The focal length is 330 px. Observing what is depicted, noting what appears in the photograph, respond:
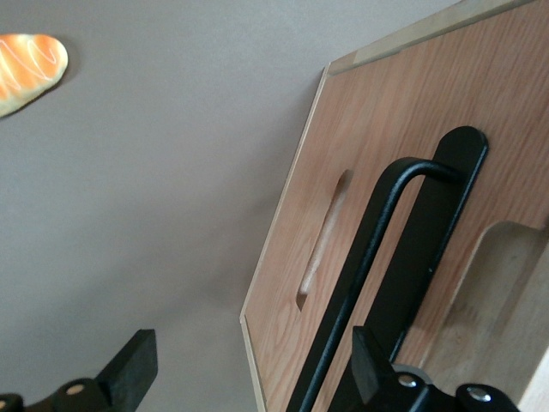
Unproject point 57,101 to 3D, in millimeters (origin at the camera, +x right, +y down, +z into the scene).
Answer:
(-219, -109, 330)

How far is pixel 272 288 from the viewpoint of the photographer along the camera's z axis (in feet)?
1.139

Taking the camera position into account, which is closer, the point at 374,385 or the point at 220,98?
the point at 374,385

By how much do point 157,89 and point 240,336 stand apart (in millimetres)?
319

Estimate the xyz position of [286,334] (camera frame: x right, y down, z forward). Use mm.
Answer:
(8, 106, 284)

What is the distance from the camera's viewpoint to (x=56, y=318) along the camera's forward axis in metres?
0.384

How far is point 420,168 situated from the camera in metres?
0.148

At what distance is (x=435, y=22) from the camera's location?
0.661 feet

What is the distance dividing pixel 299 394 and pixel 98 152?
0.313 meters

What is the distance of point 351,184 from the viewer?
0.815ft

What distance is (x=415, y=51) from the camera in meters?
0.214

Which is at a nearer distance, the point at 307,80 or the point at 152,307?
the point at 307,80

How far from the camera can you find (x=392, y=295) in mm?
168

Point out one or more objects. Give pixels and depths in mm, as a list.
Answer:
- handle (352, 281): 150 mm
- roll (27, 64): 295 mm

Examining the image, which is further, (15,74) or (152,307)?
(152,307)

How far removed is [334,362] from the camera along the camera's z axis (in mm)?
189

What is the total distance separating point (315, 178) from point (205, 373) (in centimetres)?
31.3

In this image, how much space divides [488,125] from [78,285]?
1.366ft
